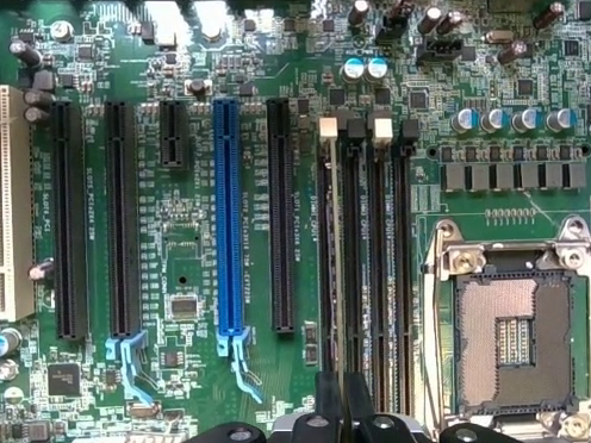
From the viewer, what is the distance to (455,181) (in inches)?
7.41

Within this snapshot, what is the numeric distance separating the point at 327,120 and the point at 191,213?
2.57 inches

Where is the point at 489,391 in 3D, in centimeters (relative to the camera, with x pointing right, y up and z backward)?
(8.1, -7.1, -19.4)

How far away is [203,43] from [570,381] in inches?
8.17

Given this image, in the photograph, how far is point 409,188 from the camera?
0.191 m

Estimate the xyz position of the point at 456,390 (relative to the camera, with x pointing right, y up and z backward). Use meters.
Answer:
(0.067, -0.070, -0.194)

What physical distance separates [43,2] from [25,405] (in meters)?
0.159

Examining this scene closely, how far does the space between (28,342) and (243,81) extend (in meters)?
0.134

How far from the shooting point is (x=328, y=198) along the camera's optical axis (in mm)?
190

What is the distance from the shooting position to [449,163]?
0.188 m

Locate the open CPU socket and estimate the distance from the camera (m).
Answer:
[512, 336], 0.194 m

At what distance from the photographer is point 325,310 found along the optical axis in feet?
0.627

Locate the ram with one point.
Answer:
(334, 263)

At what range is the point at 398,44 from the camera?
0.625 feet

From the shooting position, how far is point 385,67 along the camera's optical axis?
181mm

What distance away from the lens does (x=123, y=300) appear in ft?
0.601
